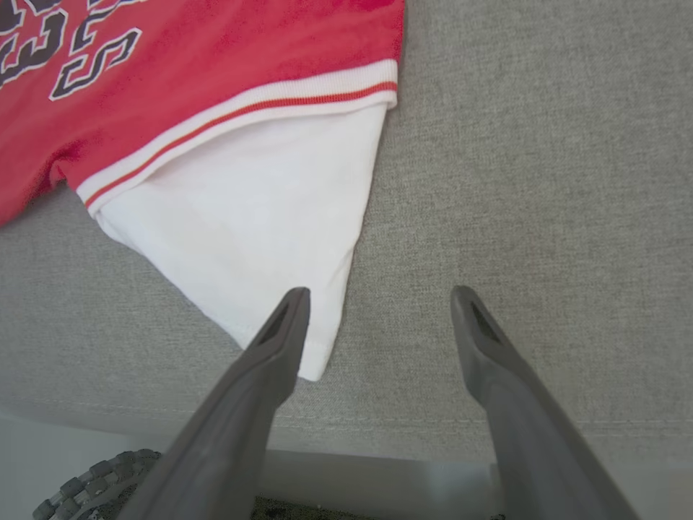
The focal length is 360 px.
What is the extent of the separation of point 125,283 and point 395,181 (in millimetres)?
147

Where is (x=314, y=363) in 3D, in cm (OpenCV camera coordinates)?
(-1.3, 4.4, 15.1)

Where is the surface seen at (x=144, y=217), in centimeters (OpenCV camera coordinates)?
(-8.6, -1.8, 16.1)

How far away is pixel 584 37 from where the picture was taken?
0.379ft

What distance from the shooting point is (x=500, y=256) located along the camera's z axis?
0.125 metres

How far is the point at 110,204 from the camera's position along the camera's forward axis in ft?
0.553

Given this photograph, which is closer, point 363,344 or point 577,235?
point 577,235

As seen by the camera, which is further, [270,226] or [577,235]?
[270,226]

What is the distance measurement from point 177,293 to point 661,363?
20.4 centimetres

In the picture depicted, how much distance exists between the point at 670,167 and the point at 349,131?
11.5 cm

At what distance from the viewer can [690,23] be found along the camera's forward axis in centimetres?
10.3

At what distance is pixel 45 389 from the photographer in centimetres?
22.4

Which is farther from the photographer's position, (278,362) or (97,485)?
(97,485)

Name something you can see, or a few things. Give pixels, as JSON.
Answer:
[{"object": "pale floor", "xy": [3, 462]}]

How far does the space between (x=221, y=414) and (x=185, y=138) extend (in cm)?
12.4

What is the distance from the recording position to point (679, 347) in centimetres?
10.7

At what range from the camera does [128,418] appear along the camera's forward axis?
0.671 ft

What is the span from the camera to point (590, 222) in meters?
0.114
